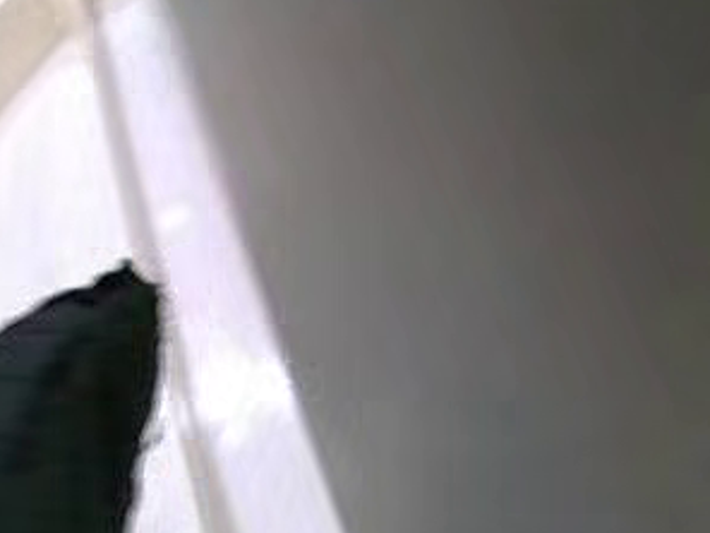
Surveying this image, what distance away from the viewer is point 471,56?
1.82 inches

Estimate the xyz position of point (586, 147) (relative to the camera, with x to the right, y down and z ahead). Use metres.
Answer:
(0.011, -0.006, 0.046)

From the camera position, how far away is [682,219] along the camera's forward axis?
47 mm

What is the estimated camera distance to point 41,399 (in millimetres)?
74

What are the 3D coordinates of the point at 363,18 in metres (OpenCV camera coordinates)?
(0.000, -0.013, 0.049)

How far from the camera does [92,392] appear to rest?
3.22 inches

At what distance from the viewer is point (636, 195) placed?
4.7 centimetres

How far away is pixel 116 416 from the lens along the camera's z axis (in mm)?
87

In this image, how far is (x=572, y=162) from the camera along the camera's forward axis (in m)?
0.047

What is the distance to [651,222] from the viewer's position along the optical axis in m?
0.047

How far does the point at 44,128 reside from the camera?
353 mm

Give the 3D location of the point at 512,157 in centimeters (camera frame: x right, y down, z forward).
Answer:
(0.8, -0.5, 4.7)
